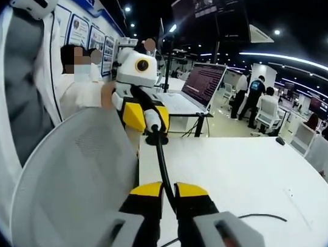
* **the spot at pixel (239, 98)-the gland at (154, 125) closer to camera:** gland at (154, 125)
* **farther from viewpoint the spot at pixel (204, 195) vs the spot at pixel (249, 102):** spot at pixel (249, 102)
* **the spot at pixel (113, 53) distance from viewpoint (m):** 3.42
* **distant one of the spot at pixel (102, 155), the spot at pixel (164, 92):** spot at pixel (164, 92)
